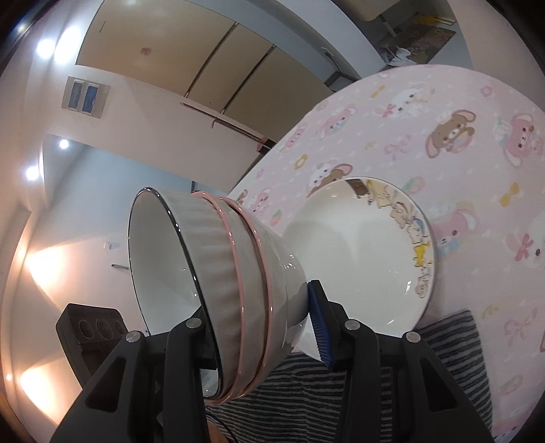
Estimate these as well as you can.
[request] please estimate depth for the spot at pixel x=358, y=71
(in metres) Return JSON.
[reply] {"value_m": 1.007}
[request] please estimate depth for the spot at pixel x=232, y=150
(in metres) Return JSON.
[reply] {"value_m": 1.804}
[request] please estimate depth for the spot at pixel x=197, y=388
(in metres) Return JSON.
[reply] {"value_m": 0.049}
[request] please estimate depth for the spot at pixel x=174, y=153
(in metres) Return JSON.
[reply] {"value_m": 1.685}
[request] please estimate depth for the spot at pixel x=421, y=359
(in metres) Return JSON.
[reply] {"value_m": 0.051}
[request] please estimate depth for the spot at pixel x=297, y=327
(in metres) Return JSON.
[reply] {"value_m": 0.097}
